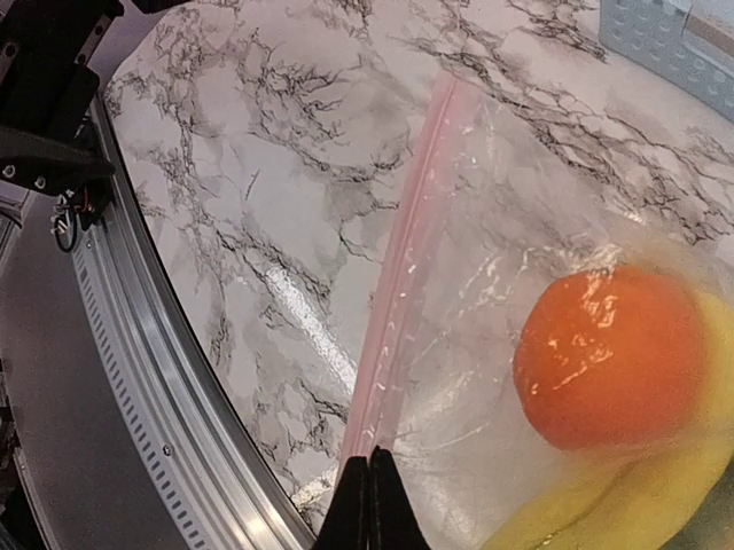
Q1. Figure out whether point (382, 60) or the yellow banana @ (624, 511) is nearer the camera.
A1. Of the yellow banana @ (624, 511) and point (382, 60), the camera is closer to the yellow banana @ (624, 511).

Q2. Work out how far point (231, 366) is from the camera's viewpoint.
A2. As far as I can tell, point (231, 366) is 296 millimetres from the camera.

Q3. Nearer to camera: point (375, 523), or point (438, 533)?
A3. Between point (375, 523) and point (438, 533), the one more in the foreground is point (375, 523).

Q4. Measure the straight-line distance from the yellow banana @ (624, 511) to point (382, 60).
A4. Straight-line distance, the yellow banana @ (624, 511) to point (382, 60): 360 millimetres.

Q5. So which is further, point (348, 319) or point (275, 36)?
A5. Comparing point (348, 319) with point (275, 36), the object at greater depth is point (275, 36).

